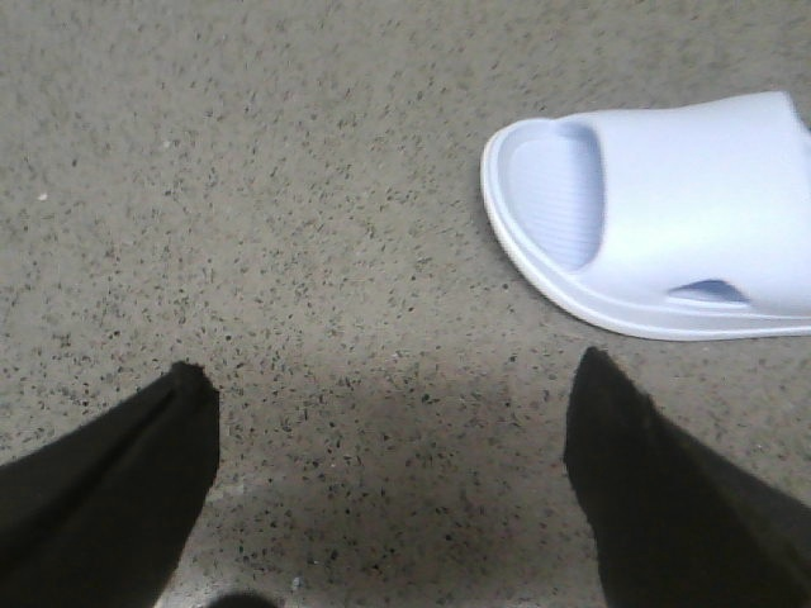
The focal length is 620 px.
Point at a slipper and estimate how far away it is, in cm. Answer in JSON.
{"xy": [657, 222], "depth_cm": 24.7}
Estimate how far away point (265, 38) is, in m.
0.34
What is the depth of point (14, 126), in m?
0.31
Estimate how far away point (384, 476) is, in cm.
24.2
